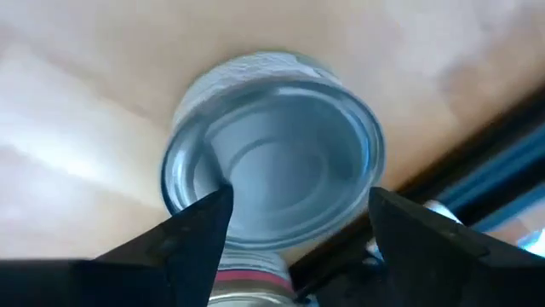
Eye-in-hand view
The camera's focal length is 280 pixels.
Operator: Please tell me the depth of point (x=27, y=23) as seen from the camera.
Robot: approximately 3.8 inches
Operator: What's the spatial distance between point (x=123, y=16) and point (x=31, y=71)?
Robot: approximately 1.6 inches
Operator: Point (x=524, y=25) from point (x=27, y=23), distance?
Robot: approximately 8.0 inches
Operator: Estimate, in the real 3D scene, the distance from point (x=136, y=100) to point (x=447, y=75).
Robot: approximately 5.7 inches
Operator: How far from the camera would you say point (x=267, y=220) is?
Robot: approximately 5.1 inches
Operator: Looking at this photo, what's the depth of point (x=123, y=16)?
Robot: approximately 3.9 inches
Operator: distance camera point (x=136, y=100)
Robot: approximately 4.6 inches
